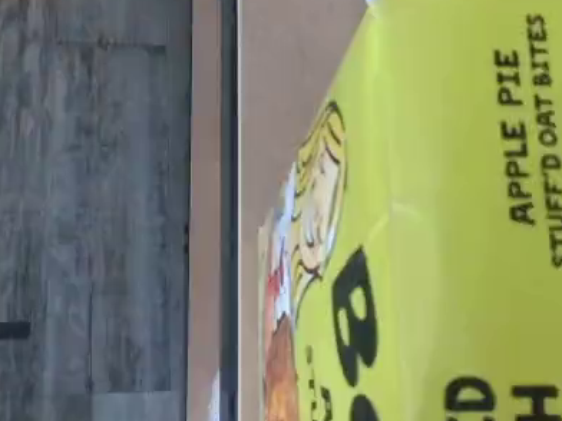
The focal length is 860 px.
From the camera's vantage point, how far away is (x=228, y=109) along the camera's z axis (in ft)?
1.05

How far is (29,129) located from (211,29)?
24.5 cm

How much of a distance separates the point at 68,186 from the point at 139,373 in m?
0.23

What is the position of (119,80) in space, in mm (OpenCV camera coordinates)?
(-197, -158, 1066)

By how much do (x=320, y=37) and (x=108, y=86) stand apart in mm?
795

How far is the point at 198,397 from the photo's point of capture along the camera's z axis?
89.8 cm

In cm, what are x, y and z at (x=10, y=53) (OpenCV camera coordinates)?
(-32.5, -18.8, 105.7)

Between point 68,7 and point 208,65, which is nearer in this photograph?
point 208,65

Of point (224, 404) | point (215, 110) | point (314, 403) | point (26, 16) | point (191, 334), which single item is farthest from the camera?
point (26, 16)

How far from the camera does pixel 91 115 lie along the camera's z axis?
104.8 cm

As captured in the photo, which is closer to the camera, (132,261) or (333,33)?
(333,33)

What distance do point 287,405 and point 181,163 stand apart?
0.86 meters

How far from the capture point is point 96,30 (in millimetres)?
1081

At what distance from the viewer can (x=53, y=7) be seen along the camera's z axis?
1.08 metres

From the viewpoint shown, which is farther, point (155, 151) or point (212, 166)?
point (155, 151)

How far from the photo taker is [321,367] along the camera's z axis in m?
0.16

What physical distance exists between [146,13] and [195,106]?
0.588ft

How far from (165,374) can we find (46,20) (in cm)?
45.7

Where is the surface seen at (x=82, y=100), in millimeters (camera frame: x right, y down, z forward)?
(-239, -132, 1052)

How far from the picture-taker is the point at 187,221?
1028 millimetres

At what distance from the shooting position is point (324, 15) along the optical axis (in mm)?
307

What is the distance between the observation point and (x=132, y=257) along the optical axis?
1005 mm

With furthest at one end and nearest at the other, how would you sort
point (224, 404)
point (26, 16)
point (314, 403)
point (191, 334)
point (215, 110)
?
point (26, 16)
point (215, 110)
point (191, 334)
point (224, 404)
point (314, 403)
